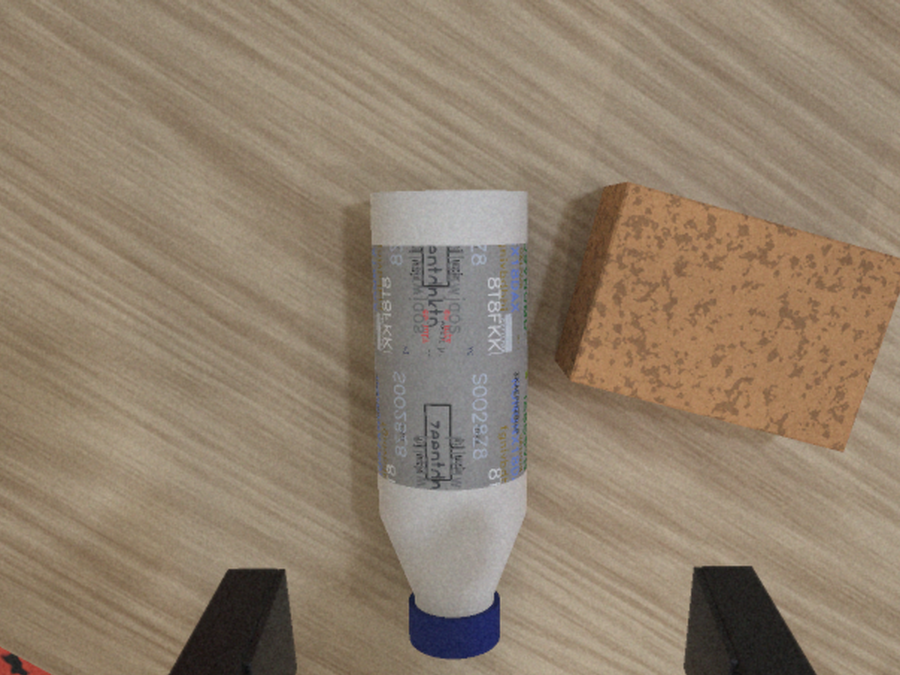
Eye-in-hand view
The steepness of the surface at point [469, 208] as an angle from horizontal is 14°.
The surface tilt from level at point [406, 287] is 32°.
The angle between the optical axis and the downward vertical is 8°.
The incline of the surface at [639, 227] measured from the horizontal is 0°.
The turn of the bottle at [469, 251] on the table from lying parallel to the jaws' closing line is 90°.
